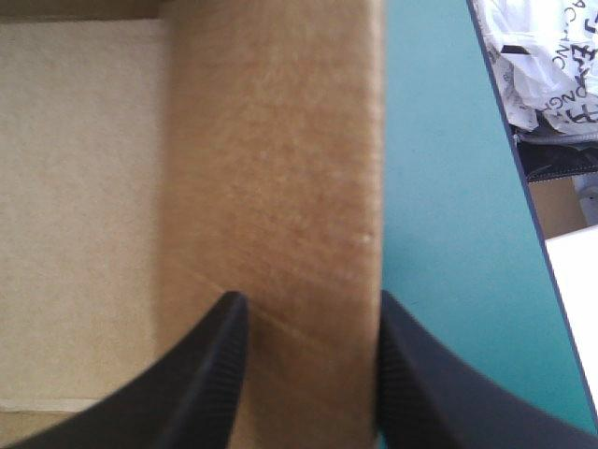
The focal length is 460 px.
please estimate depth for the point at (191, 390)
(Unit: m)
0.075 meters
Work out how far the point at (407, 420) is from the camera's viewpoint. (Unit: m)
0.083 meters
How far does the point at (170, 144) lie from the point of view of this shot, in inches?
8.4 inches
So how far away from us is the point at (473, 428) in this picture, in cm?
6.3 centimeters
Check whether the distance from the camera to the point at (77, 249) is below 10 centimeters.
no
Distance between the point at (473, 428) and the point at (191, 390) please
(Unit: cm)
4.3 centimeters
